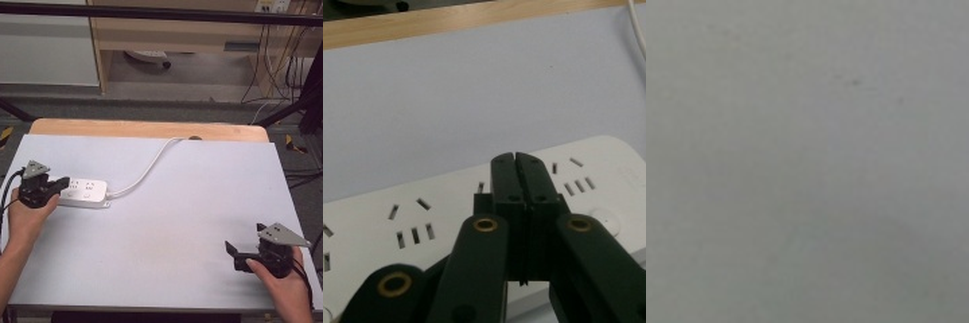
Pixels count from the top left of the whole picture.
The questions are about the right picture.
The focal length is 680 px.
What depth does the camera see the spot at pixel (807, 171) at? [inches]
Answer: 7.7
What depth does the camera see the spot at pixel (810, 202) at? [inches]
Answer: 7.5
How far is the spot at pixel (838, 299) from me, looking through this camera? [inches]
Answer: 6.7
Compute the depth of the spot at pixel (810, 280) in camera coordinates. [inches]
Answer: 6.8
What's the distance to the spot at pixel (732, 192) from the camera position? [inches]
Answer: 7.4
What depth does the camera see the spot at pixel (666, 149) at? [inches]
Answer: 7.6
